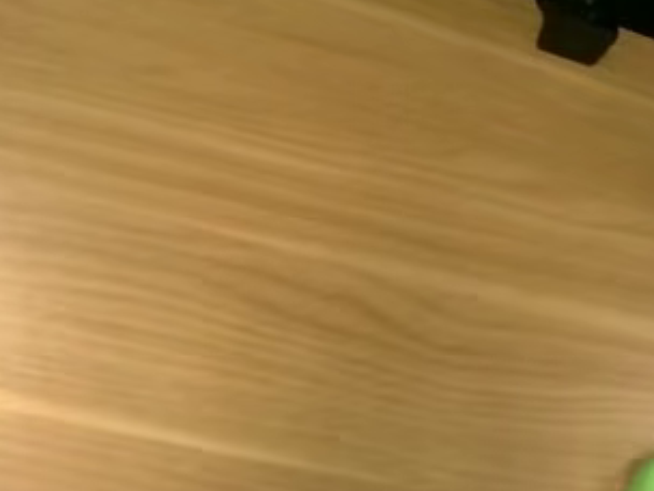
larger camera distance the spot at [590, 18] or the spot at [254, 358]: the spot at [590, 18]
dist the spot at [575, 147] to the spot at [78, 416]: 13 inches
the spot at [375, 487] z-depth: 16 inches
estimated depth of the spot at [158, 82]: 18 inches
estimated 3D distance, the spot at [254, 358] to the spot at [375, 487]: 3 inches
